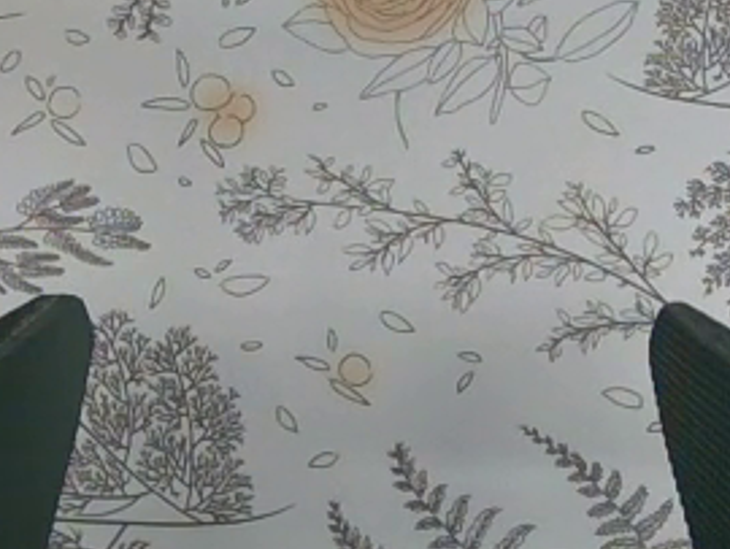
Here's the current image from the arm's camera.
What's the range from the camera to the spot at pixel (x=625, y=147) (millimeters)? 228 millimeters
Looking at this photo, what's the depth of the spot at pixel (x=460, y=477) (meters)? 0.235 meters
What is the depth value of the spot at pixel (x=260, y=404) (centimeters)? 24.3 centimeters
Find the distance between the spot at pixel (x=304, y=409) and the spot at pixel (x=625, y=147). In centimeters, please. 9.2 centimeters
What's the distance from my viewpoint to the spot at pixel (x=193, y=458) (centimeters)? 24.6 centimeters
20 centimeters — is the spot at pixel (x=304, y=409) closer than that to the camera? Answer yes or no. No
